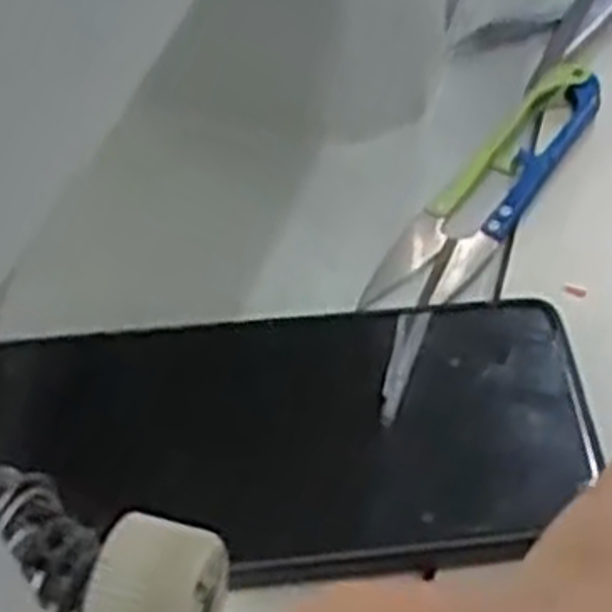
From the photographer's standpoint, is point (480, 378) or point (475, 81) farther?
point (475, 81)

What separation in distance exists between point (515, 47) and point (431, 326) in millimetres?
150

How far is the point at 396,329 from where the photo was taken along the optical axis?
317 mm

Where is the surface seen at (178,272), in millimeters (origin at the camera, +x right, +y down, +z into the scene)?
(-39, -10, 375)

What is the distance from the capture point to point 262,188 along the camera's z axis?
38.0 centimetres

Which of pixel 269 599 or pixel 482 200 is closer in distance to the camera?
pixel 269 599

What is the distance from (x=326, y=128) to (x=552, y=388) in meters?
0.122

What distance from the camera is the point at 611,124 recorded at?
375 millimetres

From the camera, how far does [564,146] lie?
0.372 meters

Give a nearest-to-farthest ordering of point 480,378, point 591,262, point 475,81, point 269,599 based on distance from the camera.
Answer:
1. point 269,599
2. point 480,378
3. point 591,262
4. point 475,81

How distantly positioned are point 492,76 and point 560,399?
0.154 meters

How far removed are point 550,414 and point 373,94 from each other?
0.127 m

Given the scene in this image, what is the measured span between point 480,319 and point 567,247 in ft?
0.144

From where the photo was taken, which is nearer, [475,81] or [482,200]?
[482,200]

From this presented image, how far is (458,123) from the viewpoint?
0.403 m

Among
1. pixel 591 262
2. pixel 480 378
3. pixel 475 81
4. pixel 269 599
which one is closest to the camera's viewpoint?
pixel 269 599

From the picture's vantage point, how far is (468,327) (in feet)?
1.041

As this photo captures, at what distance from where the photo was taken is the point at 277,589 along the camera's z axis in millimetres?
278

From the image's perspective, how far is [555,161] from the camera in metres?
0.371

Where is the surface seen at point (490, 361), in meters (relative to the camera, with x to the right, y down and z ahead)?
(0.049, 0.015, 0.311)

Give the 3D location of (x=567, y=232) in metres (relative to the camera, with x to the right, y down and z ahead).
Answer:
(0.078, -0.022, 0.349)

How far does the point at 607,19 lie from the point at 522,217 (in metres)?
0.111

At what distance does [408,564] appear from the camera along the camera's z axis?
278mm
